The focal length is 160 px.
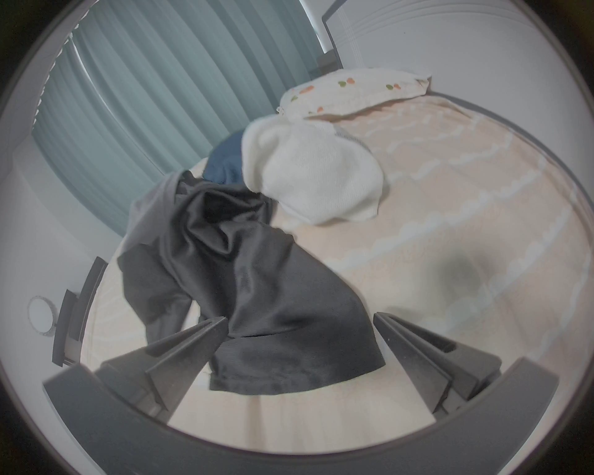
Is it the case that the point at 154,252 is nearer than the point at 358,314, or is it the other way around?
the point at 358,314

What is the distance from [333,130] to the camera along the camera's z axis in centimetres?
15.4

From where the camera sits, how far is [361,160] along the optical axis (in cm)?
13.9

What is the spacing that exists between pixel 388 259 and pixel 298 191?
10.2 cm

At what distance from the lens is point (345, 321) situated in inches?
4.01

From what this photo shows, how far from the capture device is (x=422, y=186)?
0.14 meters

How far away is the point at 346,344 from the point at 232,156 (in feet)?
0.84

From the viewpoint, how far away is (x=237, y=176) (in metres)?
0.23

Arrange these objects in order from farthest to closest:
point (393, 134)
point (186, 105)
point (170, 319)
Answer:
point (186, 105) > point (393, 134) > point (170, 319)

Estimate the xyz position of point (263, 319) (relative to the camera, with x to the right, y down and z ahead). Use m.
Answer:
(-0.027, 0.067, 0.120)

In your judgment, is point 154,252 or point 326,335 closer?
point 326,335

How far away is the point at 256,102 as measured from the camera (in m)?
0.97

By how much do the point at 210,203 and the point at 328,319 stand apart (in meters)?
0.18

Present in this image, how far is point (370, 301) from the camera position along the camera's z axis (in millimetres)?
108

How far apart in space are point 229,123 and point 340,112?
1.14 meters

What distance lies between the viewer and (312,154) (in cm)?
13.4

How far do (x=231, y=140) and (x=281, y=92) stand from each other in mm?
1169

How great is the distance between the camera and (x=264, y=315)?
0.400 ft

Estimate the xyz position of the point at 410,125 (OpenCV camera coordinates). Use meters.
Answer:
(0.217, -0.214, 0.226)

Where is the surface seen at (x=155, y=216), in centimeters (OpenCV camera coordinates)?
(-24.2, -3.6, 21.9)

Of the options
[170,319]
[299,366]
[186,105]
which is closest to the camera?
[299,366]

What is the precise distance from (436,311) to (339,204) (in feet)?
0.39
